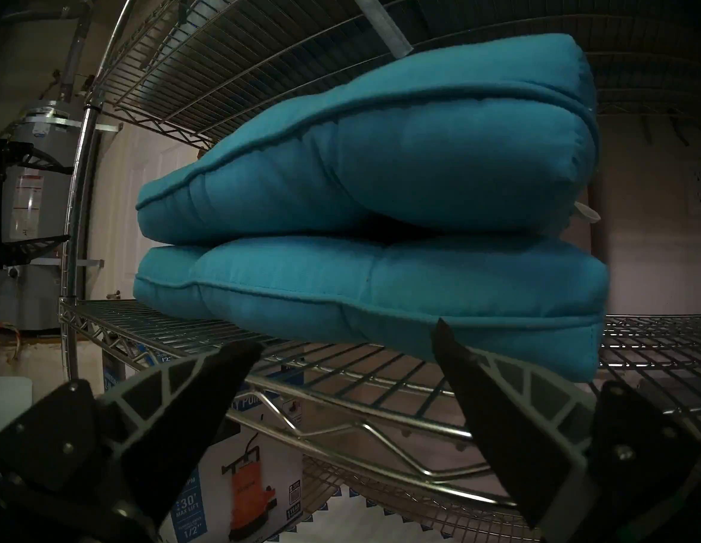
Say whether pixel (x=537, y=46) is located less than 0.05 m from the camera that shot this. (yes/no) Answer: no
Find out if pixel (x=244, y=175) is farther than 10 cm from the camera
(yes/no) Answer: yes
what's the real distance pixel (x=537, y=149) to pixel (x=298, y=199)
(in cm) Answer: approx 14 cm
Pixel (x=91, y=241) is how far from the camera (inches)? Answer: Maybe 65 in.
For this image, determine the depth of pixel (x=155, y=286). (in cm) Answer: I'd say 31 cm.
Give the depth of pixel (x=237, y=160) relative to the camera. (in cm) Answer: Roughly 21 cm.
